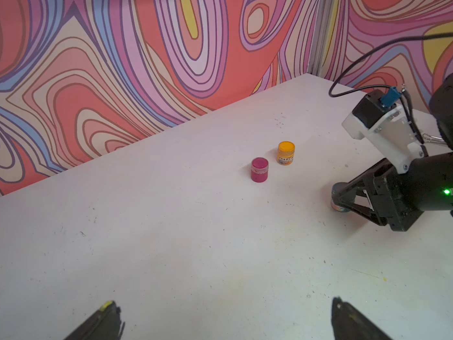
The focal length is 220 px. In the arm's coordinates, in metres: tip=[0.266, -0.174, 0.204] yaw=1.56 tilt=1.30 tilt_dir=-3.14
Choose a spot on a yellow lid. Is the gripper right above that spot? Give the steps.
Yellow lid: pixel (286, 146)
Where the gripper would land: below the image
Offset right in the image ≈ 0.119 m
Offset up in the image ≈ 0.345 m
Image right, in the arm's axes = (cos(yaw), sin(yaw)) = (cos(1.56), sin(1.56)) = (0.011, 1.000)
Image up, in the arm's axes = (-sin(yaw), cos(yaw)) = (-1.000, 0.011)
Move = offset right · image right + offset up · image up = 0.119 · (0.011, 1.000) + 0.345 · (-1.000, 0.011) = (-0.344, 0.123) m
Target = tip + move = (0.266, -0.174) + (-0.344, 0.123) = (-0.078, -0.051) m
Distance to move = √((-0.344)² + 0.123²) = 0.365 m
Lined up (within 0.02 m)? 0.365 ≥ 0.02, so no
